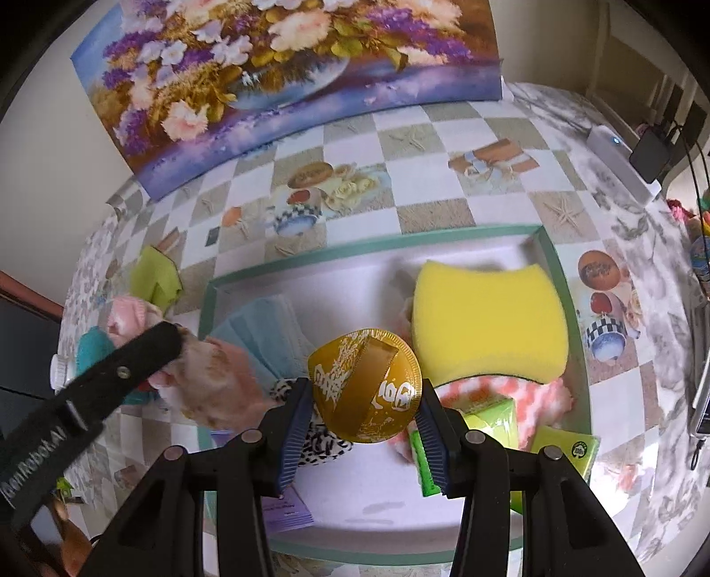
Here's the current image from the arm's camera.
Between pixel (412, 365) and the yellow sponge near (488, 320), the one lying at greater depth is the yellow sponge near (488, 320).
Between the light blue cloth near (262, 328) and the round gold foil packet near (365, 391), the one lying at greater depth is the light blue cloth.
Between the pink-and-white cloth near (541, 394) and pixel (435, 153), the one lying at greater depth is pixel (435, 153).
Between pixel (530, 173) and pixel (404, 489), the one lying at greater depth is pixel (530, 173).
